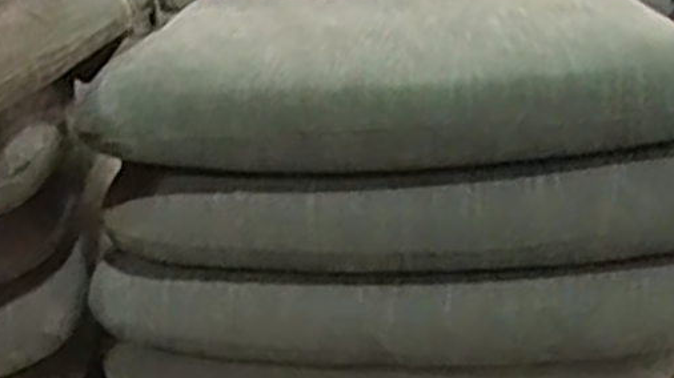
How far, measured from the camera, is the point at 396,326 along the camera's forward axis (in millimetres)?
649

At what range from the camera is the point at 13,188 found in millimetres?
636

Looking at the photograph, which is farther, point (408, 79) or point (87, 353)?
point (87, 353)

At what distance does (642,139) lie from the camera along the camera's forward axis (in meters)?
0.634

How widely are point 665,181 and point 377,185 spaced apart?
0.586 ft

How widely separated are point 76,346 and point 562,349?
0.350 metres

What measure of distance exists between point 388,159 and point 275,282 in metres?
0.115

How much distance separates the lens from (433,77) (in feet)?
2.083

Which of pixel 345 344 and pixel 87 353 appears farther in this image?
pixel 87 353

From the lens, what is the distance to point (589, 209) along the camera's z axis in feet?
2.017

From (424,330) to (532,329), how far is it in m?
0.069

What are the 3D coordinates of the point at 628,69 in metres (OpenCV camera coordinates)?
(0.179, -0.073, 0.618)

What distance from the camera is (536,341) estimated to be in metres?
0.638

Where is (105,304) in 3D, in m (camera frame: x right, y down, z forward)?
(-0.160, 0.080, 0.692)

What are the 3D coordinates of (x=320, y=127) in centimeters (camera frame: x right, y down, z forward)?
(-1.0, -3.8, 62.4)

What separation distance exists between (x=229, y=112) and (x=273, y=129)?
0.098 feet

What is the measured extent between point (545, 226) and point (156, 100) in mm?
257

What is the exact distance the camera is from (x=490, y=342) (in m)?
0.642

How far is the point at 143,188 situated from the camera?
69.1cm

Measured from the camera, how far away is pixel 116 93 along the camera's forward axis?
65.1 centimetres
